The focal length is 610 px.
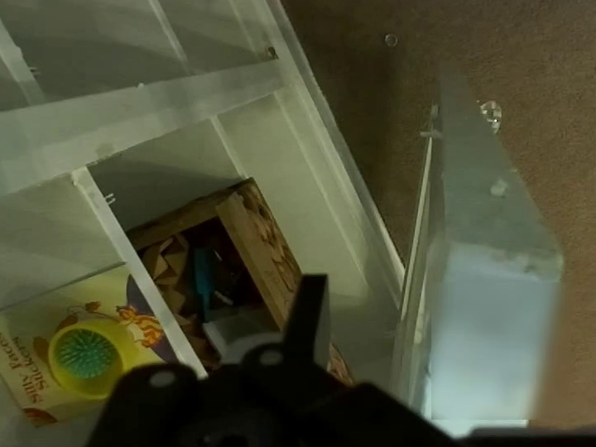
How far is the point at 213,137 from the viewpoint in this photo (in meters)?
0.704

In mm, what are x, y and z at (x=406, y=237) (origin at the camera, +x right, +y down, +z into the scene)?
(196, 25, 1084)

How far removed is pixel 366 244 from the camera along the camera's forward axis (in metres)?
1.010

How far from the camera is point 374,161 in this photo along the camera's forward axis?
1062 mm

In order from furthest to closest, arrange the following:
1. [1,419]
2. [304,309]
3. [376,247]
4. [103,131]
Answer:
1. [376,247]
2. [1,419]
3. [103,131]
4. [304,309]

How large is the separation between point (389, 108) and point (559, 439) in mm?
976

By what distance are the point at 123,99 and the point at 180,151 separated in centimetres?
22.8

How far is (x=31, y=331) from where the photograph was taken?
48.8 cm

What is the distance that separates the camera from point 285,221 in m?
1.000

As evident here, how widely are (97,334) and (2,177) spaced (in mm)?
145

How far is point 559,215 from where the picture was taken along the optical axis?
3.316 ft

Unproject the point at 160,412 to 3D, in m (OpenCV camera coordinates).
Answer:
(-0.022, 0.031, 0.103)

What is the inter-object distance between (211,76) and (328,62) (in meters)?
0.418

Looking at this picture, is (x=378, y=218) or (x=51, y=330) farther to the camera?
(x=378, y=218)

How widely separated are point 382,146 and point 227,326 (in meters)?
0.468

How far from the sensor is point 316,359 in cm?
12.8

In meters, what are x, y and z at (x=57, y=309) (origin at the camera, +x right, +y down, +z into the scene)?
(-0.175, 0.063, 0.478)

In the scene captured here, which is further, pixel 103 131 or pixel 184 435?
pixel 103 131

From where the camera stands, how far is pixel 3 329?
0.492 m

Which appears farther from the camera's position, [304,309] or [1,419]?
[1,419]

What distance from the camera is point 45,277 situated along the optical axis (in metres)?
0.474

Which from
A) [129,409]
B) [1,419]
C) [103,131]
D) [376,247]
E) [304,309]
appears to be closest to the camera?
[129,409]

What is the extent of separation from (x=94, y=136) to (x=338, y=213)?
590 millimetres
